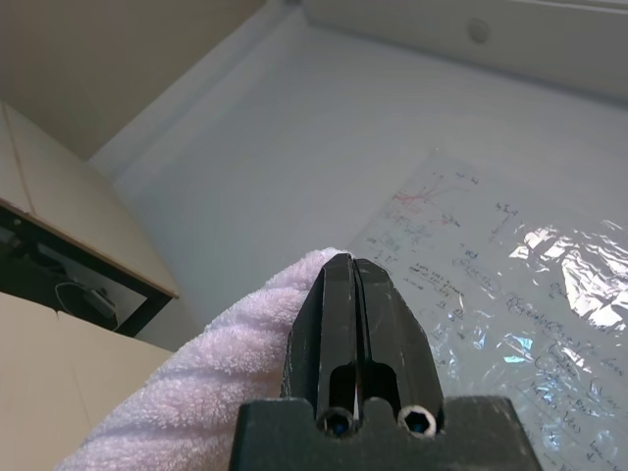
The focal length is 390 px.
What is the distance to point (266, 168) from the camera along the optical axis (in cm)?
173.2

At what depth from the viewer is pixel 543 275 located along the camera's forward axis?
3.414 feet

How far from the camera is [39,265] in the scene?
6.776 ft

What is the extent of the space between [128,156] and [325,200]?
51.02 inches

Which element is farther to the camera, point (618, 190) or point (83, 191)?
point (83, 191)

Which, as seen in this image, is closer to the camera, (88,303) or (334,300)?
(334,300)

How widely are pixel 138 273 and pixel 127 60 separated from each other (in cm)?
129.6

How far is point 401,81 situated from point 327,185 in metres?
0.574

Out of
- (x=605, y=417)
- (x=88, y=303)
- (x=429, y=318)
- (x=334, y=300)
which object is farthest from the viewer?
(x=88, y=303)

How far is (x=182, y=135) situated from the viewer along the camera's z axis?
2.097m

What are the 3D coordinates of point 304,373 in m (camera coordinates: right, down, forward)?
(-0.001, 0.028, 0.080)

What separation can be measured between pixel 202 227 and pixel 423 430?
68.96 inches

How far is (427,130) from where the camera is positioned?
4.765ft

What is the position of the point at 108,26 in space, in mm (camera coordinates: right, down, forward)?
(-988, -1029, 1852)

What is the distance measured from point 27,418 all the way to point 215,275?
1.102 m

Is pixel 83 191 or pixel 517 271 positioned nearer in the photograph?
pixel 517 271

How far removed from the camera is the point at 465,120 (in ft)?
4.595

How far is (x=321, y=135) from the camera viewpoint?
66.22 inches

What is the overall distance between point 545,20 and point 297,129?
99.8cm

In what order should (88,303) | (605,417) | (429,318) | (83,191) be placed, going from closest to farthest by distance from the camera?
(605,417)
(429,318)
(83,191)
(88,303)

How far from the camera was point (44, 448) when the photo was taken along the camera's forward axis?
0.472 meters

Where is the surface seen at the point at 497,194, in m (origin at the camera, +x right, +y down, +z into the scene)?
(0.590, -0.134, 1.210)

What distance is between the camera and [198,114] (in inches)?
82.66
